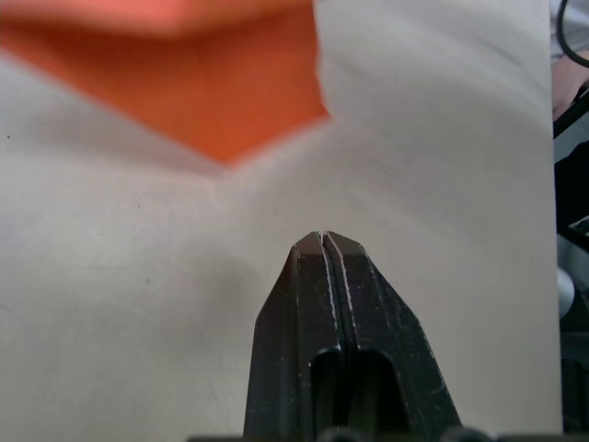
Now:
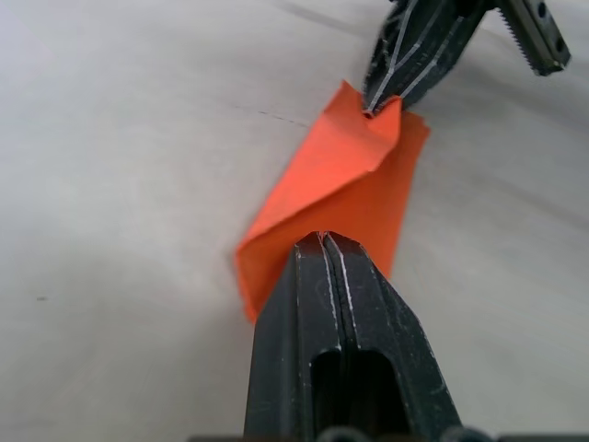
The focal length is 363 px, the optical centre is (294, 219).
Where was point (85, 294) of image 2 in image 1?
[161, 213]
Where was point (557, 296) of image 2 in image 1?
[431, 241]
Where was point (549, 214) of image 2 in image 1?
[441, 194]
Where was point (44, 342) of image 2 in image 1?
[143, 236]
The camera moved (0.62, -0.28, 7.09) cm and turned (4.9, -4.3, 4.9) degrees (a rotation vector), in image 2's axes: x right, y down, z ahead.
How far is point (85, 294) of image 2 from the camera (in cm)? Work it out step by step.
Same point in image 1: (161, 213)
Lens distortion: small
With the camera's turn undone = (161, 213) rotated by (-4.9, 4.3, -4.9) degrees = (192, 254)
Shift in x = 192 - 85 = 107 px
Pixels from centre = 192 - 294 = -102 px
Depth = (focal length × move right - pixels from centre × move ahead) / shift = (363 × 0.62 - (-102) × 7.09) / 107 = (225.06 - (-723.18)) / 107 = 948.24 / 107 = 8.9 cm
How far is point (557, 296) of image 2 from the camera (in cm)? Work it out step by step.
Same point in image 1: (431, 241)
Lens distortion: small
With the camera's turn undone = (431, 241) rotated by (-4.9, 4.3, -4.9) degrees = (467, 260)
Shift in x = 467 - 557 = -90 px
Pixels from centre = 467 - 294 = 173 px
Depth = (focal length × move right - pixels from centre × move ahead) / shift = (363 × 0.62 - 173 × 7.09) / (-90) = (225.06 - 1226.57) / (-90) = -1001.51 / (-90) = 11.1 cm
